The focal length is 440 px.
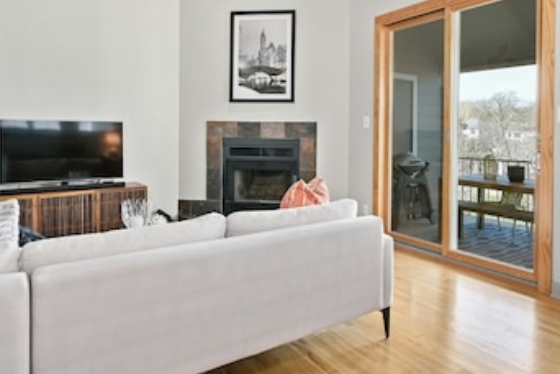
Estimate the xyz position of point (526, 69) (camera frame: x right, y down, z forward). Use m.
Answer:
(2.00, -0.94, 3.26)

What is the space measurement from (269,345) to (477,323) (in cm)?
137

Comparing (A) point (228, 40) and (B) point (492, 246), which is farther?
(A) point (228, 40)

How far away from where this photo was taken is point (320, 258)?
225 centimetres

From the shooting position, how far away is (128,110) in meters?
4.62

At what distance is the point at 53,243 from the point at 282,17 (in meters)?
4.05

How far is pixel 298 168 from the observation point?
5246 millimetres

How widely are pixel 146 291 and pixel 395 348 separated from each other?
54.1 inches

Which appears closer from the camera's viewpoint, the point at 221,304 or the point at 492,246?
the point at 221,304

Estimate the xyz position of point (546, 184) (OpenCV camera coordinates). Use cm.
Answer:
(199, -2, 310)

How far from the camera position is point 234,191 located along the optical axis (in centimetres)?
536

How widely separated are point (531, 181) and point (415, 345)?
1772 millimetres

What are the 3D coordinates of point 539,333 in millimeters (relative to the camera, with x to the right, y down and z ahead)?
(1524, 846, 2529)

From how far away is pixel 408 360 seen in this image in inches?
90.5

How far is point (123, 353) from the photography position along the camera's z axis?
1.78m

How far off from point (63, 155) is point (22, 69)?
0.79 meters

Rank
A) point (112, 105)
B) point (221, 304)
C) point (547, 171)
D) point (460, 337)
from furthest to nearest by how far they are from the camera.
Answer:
1. point (112, 105)
2. point (547, 171)
3. point (460, 337)
4. point (221, 304)

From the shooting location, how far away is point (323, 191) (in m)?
2.94

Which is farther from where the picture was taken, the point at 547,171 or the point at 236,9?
the point at 236,9

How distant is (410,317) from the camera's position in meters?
2.82

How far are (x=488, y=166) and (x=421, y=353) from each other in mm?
2007

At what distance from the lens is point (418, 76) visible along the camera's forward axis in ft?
14.2

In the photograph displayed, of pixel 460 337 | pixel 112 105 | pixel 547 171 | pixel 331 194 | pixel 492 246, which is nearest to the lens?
pixel 460 337
